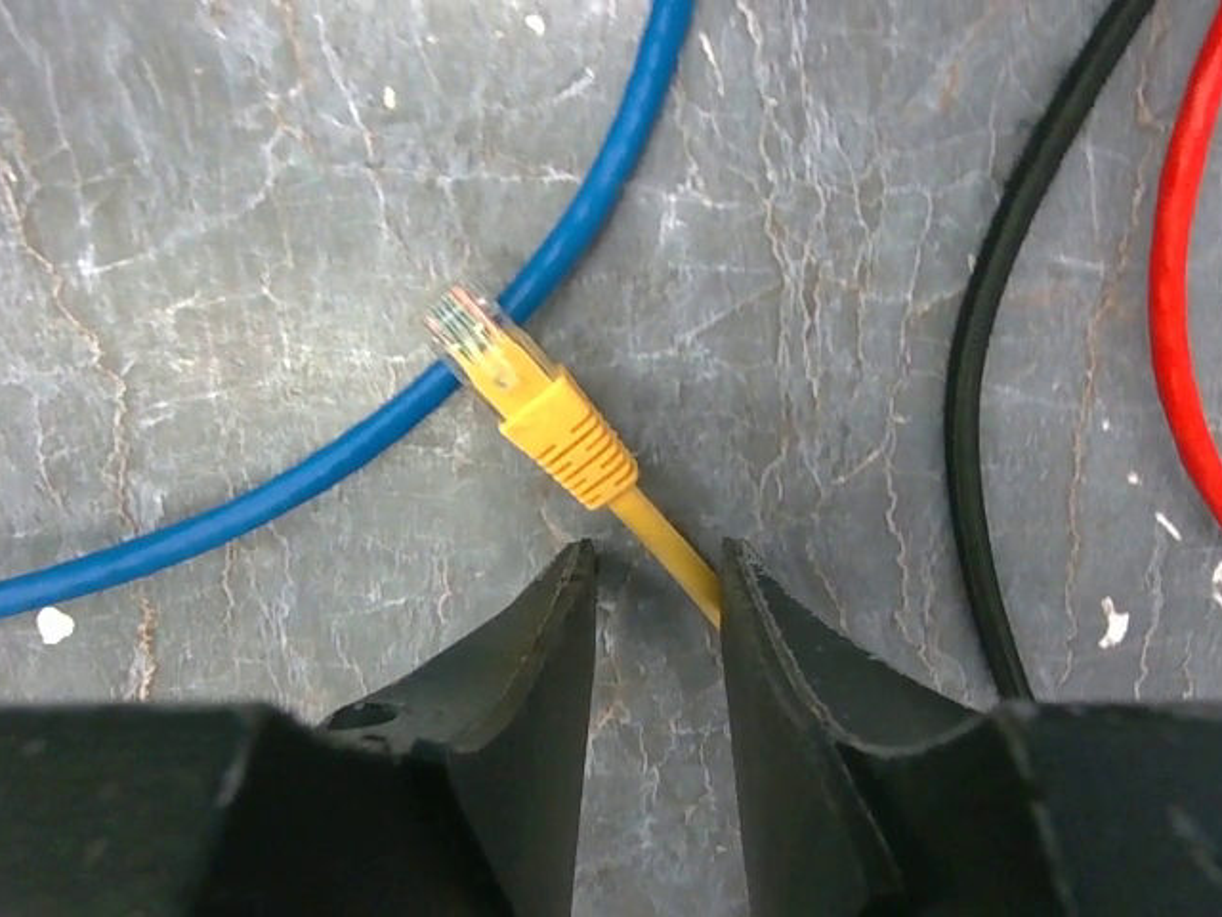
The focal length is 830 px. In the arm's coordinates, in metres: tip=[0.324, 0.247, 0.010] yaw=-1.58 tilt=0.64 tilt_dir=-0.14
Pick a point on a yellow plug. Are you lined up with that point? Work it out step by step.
Yellow plug: pixel (552, 425)
Spot straight below the gripper: (657, 556)
Offset right in the picture ≈ -0.017 m
Offset up in the picture ≈ 0.028 m
Picture right, in the arm's axes = (cos(yaw), sin(yaw)) = (cos(-1.58), sin(-1.58)) = (-0.009, -1.000)
Picture up, in the arm's axes = (-sin(yaw), cos(yaw)) = (1.000, -0.009)
Move = offset right × picture right + offset up × picture up = -0.017 × (-0.009, -1.000) + 0.028 × (1.000, -0.009) = (0.028, 0.017) m
New position = tip + move = (0.324, 0.247) + (0.028, 0.017) = (0.352, 0.264) m
Length of the move = √(0.028² + 0.017²) = 0.033 m
Lined up (within 0.02 m)? 0.033 ≥ 0.02, so no
